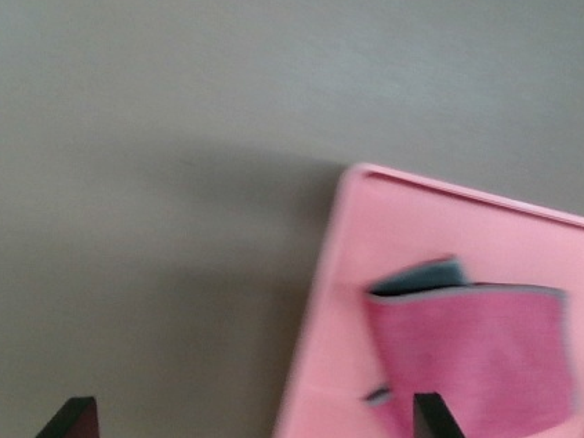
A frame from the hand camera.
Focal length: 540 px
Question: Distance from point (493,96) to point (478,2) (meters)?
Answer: 0.068

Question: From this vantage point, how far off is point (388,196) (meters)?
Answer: 0.406

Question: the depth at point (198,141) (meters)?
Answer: 0.419

